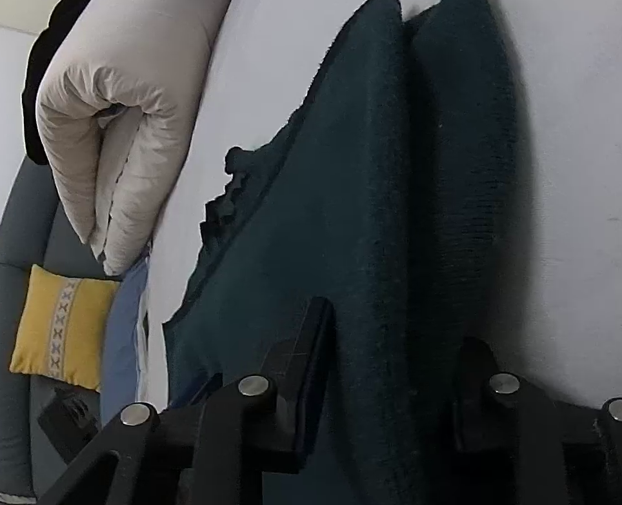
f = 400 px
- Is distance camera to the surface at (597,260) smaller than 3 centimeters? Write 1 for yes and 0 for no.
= 0
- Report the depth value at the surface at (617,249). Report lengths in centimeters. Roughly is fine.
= 7
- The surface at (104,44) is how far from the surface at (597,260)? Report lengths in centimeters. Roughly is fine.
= 80
